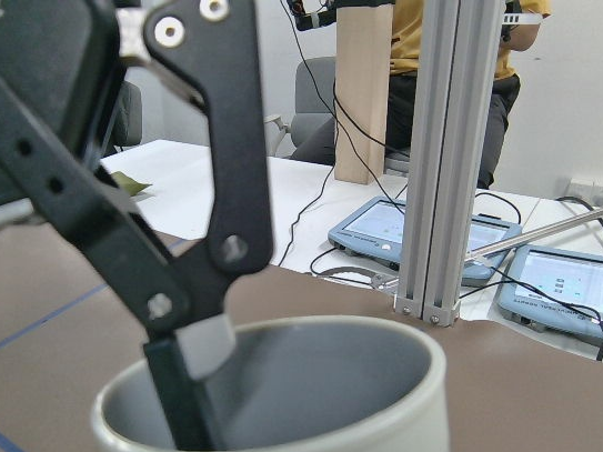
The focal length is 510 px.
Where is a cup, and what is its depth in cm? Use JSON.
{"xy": [328, 402], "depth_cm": 16.1}
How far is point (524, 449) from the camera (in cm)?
42.8
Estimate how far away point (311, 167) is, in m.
1.411
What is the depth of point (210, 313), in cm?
12.8
